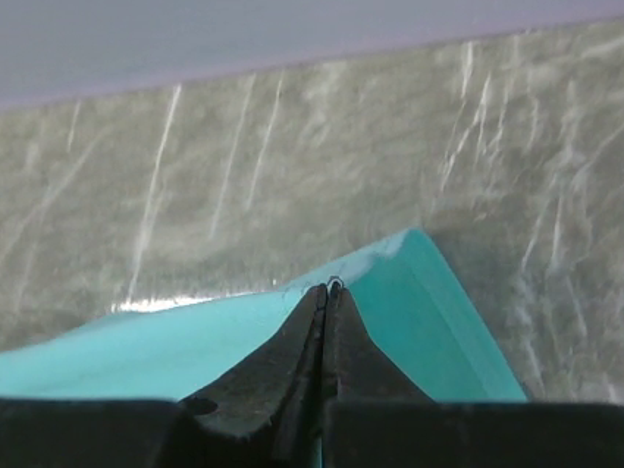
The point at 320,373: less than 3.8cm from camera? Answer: no
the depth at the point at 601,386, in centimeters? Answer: Its depth is about 24.4cm.
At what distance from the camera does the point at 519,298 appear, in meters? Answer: 0.259m, roughly.
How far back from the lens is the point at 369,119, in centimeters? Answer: About 29.0cm.
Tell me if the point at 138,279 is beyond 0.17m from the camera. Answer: yes
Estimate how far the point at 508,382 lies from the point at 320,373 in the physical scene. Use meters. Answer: My estimate is 0.189m.
